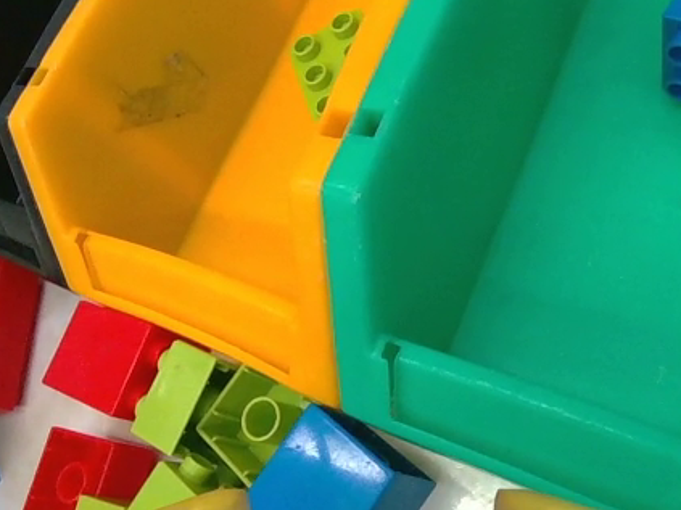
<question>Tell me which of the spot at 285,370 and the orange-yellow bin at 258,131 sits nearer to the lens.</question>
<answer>The spot at 285,370</answer>
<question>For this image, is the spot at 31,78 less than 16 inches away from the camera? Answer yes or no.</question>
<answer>Yes</answer>
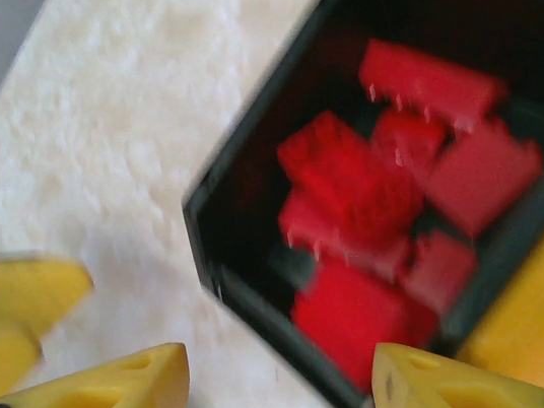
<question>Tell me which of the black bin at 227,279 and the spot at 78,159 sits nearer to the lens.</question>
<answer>The black bin at 227,279</answer>
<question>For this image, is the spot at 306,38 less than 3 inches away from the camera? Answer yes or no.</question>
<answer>No</answer>
